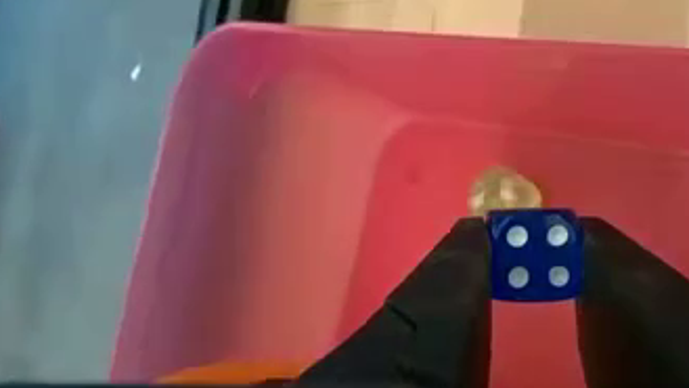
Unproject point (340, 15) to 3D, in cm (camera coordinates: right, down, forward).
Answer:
(-0.1, -6.5, 24.4)

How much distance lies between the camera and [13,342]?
2.164m

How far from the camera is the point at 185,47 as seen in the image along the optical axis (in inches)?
70.57

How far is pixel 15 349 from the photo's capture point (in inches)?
85.04

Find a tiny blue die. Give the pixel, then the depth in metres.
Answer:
(535,256), 0.097 metres

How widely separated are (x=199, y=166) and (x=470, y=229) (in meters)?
0.105

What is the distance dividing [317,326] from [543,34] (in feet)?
0.373

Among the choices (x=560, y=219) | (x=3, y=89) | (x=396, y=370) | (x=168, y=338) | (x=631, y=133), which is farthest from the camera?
(x=3, y=89)

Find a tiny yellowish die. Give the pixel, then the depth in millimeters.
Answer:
(503, 191), 179 millimeters

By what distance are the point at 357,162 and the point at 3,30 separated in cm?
259.6

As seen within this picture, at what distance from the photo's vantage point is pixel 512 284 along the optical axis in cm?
9.7

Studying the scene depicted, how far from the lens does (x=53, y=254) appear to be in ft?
6.836

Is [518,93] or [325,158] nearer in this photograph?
[518,93]

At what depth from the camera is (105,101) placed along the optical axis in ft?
6.564

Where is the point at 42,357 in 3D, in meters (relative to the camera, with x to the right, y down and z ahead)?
(-0.807, 0.438, 2.054)

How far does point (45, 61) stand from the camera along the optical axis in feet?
7.410

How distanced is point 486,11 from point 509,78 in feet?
0.184

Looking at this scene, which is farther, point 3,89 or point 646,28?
point 3,89

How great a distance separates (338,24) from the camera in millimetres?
245
